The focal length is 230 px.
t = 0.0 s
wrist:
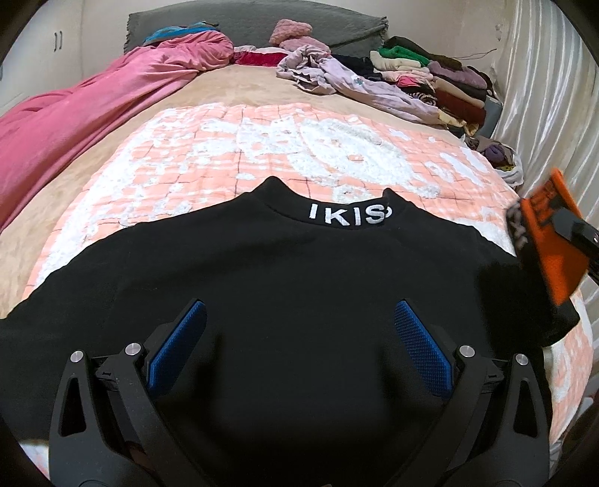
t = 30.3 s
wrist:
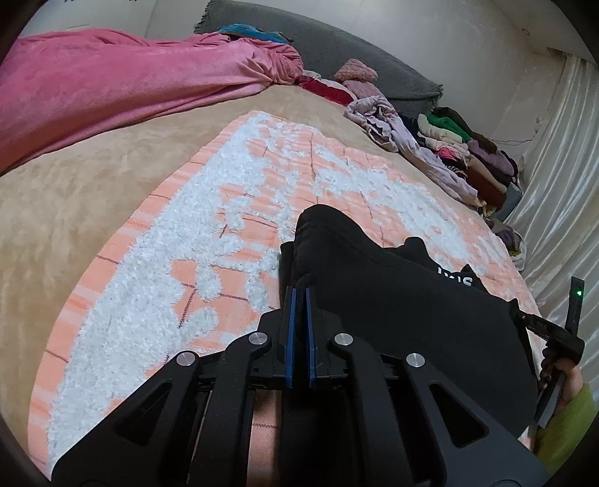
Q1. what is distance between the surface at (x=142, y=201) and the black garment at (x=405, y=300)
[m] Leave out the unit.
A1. 0.224

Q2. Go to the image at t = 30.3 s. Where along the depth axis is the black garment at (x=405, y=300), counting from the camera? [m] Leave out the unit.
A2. 0.150

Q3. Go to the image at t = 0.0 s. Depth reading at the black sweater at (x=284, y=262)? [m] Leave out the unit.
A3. 0.165

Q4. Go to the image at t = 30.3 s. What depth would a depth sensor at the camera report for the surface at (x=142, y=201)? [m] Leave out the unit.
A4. 0.162

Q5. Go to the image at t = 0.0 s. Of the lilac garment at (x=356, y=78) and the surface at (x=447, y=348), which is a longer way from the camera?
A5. lilac garment at (x=356, y=78)

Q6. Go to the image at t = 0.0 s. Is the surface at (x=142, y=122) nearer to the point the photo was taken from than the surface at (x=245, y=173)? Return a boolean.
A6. False

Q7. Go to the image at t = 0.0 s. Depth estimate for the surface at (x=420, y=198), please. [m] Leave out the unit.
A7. 0.282

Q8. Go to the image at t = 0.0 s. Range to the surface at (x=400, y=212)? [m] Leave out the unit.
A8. 0.227

